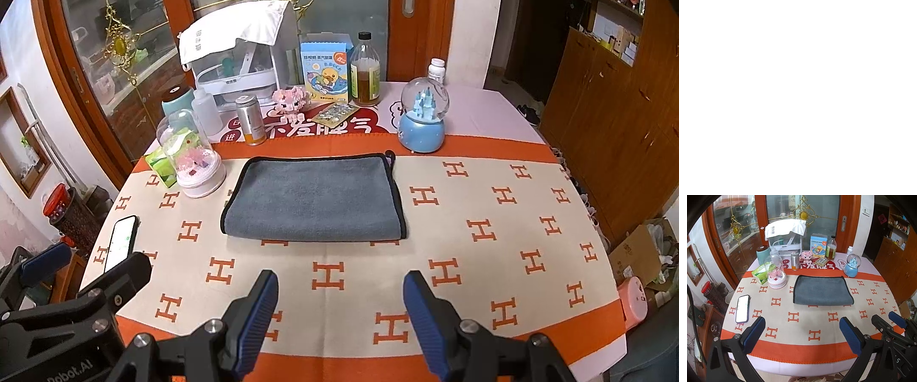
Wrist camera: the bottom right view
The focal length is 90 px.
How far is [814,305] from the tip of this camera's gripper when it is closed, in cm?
27.7

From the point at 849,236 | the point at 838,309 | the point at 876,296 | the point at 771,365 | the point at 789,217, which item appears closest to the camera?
the point at 771,365

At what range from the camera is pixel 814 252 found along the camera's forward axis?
2.103 ft

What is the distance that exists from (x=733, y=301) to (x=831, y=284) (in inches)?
22.65

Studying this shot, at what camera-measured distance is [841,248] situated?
73.6cm

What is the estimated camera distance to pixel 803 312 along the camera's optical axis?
38.2 cm

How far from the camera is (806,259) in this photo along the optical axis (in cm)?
58.4

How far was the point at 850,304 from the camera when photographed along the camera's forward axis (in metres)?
0.382

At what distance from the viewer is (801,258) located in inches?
25.80

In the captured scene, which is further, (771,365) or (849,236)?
(849,236)

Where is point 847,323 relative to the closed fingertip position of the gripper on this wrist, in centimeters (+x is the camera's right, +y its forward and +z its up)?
(5.5, -4.0, -0.2)

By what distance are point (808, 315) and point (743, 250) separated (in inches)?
39.49

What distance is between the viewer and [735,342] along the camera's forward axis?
55mm

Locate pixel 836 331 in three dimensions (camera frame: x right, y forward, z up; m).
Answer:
(0.146, 0.320, -0.163)

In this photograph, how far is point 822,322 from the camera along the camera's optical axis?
0.351m

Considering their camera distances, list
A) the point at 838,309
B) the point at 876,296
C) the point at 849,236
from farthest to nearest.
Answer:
the point at 849,236 > the point at 876,296 > the point at 838,309

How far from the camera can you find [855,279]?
0.512 meters

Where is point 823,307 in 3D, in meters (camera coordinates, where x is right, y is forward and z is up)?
(0.101, 0.393, -0.069)

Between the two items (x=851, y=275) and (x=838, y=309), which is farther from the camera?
(x=851, y=275)

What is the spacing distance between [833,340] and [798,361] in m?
0.160

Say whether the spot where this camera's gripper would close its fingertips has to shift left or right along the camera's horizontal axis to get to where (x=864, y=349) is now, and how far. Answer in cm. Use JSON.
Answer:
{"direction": "right", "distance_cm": 5.5}

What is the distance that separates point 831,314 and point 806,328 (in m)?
0.125

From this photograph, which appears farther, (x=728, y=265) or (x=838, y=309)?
(x=728, y=265)

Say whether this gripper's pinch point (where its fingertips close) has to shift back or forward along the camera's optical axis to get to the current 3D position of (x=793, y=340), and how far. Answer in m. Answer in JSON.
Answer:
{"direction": "forward", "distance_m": 0.174}

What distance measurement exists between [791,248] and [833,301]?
1.572 ft

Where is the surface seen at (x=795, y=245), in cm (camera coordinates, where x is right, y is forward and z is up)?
(-4.5, 58.0, 34.2)
